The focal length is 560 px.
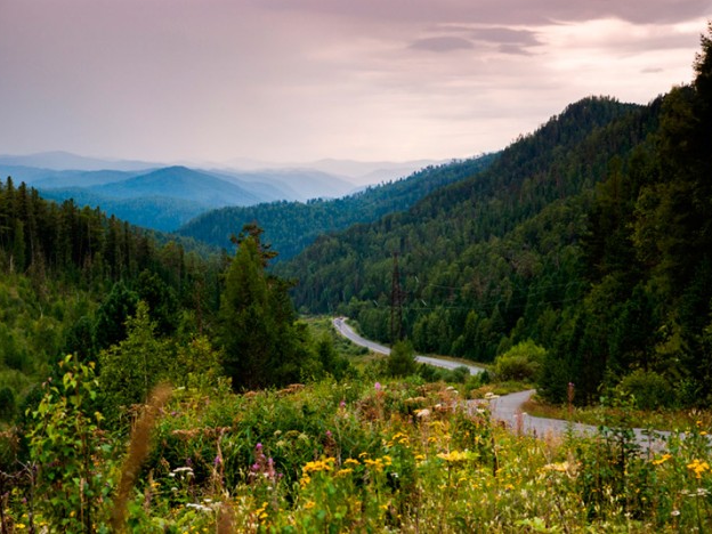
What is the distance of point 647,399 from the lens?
73.9 feet

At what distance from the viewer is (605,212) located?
133 ft

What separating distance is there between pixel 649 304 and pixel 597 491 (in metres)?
26.7

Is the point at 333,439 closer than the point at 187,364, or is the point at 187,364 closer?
the point at 333,439

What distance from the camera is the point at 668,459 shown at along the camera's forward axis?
5.63 m

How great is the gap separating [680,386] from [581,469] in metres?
18.7

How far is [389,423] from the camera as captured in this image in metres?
8.37

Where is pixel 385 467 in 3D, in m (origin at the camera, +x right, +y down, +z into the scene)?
(0.28, 1.94, 5.41)

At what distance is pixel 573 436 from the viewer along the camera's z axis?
7.18 m

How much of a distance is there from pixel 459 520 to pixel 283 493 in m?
2.12

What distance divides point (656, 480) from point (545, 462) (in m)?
1.35

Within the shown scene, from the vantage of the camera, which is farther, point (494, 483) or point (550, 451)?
point (550, 451)

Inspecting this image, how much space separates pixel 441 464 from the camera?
5159 millimetres

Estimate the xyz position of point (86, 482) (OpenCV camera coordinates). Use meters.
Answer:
(-1.72, 1.37, 3.56)

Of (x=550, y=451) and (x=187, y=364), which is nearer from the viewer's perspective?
(x=550, y=451)

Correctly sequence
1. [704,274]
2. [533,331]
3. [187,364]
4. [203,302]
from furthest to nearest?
[533,331]
[203,302]
[187,364]
[704,274]

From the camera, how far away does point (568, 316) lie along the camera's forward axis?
61.4 m

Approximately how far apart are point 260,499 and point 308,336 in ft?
139

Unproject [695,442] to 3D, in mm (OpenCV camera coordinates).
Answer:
(3588, 1853, 5931)

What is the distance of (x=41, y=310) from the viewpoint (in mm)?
72871

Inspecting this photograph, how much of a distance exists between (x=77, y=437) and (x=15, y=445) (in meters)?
1.10

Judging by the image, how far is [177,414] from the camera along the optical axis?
369 inches

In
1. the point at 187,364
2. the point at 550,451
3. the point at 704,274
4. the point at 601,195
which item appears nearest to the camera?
the point at 550,451
